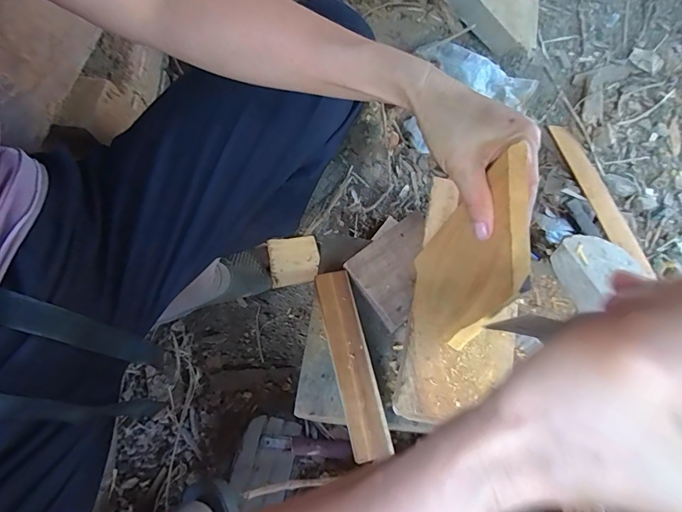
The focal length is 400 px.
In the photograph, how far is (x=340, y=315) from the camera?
48.6 centimetres

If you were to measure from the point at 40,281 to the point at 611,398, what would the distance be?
0.360 m

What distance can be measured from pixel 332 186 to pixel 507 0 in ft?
1.529

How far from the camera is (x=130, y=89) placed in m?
0.616

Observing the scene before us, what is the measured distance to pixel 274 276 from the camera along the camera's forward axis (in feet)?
2.079

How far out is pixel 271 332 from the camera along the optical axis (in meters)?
0.623

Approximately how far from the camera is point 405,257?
0.513 meters

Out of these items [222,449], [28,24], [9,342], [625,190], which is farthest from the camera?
[625,190]

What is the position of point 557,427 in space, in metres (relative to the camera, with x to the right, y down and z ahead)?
(0.065, 0.052, 0.122)

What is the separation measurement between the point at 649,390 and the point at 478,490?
0.066 metres

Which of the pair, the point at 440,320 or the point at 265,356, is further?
the point at 265,356

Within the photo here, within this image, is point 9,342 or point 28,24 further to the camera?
point 28,24

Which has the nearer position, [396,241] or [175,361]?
[396,241]

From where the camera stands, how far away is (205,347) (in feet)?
1.989

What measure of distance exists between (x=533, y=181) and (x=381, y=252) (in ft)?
0.818

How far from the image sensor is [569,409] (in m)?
0.118

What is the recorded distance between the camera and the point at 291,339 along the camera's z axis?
24.53 inches

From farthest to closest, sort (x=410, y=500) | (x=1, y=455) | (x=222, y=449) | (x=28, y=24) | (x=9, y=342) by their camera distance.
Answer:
1. (x=222, y=449)
2. (x=28, y=24)
3. (x=1, y=455)
4. (x=9, y=342)
5. (x=410, y=500)

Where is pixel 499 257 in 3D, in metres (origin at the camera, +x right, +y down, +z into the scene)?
(0.127, 0.002, 0.323)

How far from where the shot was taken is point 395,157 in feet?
2.366

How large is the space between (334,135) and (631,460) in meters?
0.360

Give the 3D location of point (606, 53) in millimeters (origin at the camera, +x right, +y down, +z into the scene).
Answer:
(533, -406, 810)

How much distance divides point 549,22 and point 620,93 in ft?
0.689
